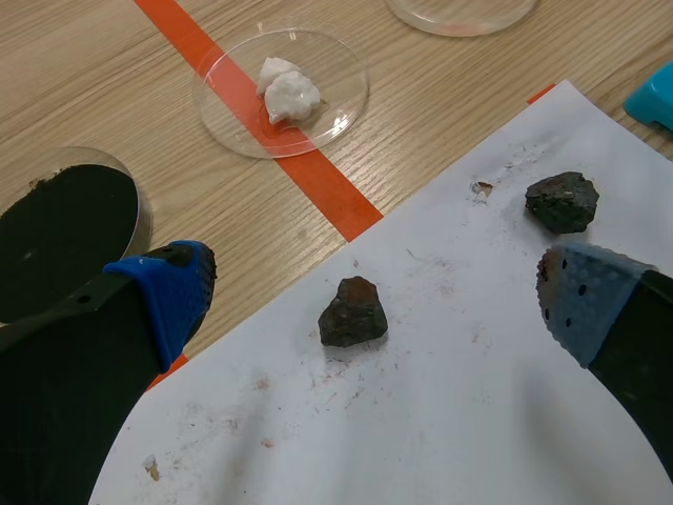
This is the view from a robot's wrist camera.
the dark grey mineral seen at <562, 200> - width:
24 mm
